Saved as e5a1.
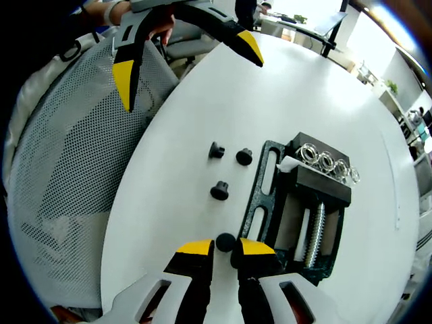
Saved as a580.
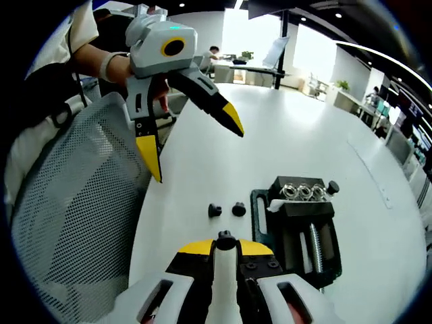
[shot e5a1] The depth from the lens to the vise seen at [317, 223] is 10cm.
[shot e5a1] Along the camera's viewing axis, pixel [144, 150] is 17cm out.
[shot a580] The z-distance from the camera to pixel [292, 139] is 32cm.
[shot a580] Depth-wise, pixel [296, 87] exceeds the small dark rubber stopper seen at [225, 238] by 343cm.
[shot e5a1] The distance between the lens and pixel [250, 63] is 26cm.
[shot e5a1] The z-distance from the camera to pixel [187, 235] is 13cm.
